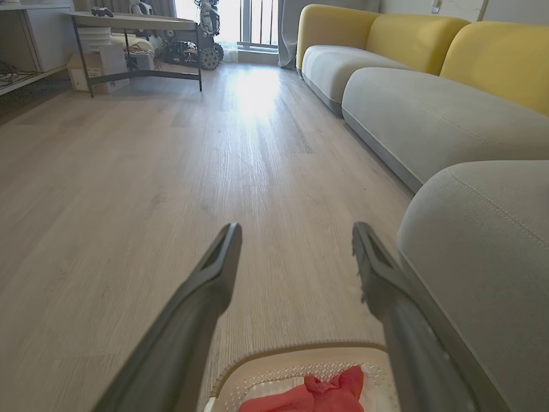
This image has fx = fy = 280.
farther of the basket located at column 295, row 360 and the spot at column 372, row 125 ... the spot at column 372, row 125
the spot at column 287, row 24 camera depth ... 3105 millimeters
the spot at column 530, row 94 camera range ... 1006 millimeters
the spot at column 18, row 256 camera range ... 751 millimeters
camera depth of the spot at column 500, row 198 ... 432 millimeters
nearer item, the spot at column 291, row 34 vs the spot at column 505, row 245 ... the spot at column 505, row 245
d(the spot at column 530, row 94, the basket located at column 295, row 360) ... 1367 millimeters
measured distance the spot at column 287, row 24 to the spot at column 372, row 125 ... 2509 millimeters
